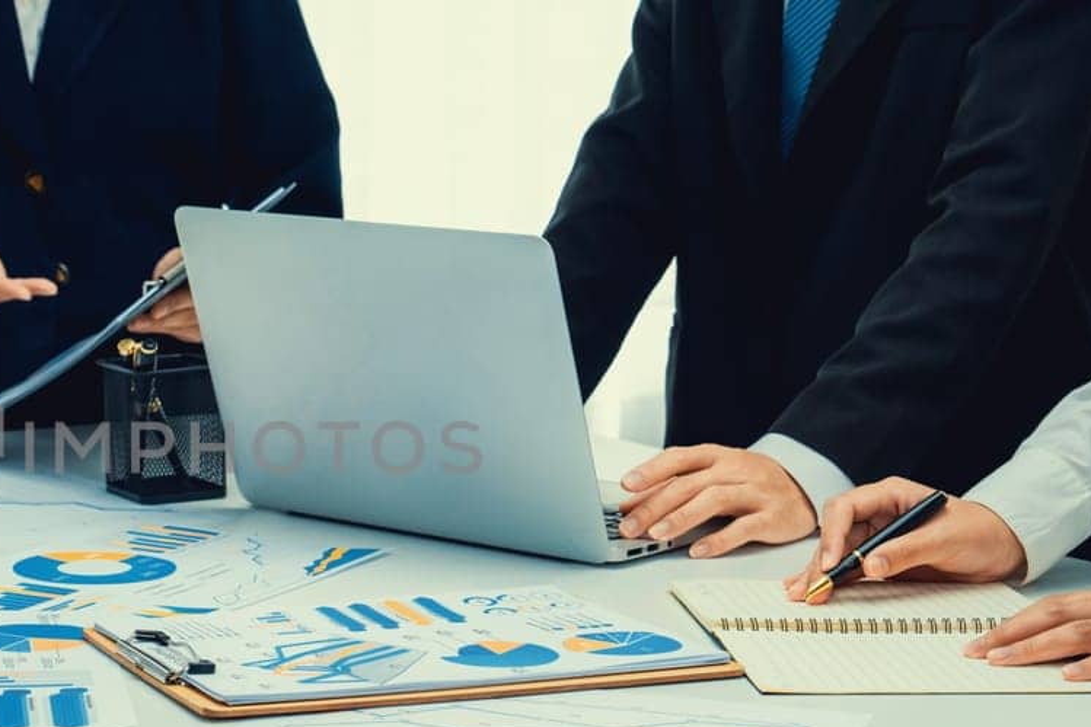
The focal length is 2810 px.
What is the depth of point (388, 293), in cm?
165.2
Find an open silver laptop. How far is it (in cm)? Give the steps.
Pixel: (404, 380)
Opposite edges: (175, 222), (688, 539)
Span in the image = √((688 − 175)² + (539 − 222)²) = 603 px
Actual span ≈ 36.0 cm
Depth = focal length × actual span / span in the image = 2810 × 36.0 / 603 = 167.8 cm
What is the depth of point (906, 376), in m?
1.76
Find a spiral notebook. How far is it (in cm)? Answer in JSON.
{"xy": [871, 637], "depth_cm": 148.8}
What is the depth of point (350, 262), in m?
1.66
